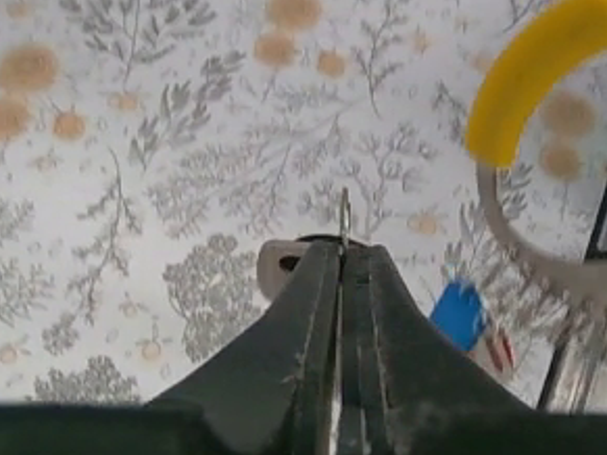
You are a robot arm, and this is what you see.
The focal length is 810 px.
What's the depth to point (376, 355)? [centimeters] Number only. 9
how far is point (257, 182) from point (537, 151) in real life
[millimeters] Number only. 183
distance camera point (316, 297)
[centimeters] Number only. 11
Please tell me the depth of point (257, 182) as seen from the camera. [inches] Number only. 19
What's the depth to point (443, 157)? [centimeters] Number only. 51
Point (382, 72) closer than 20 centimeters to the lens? no
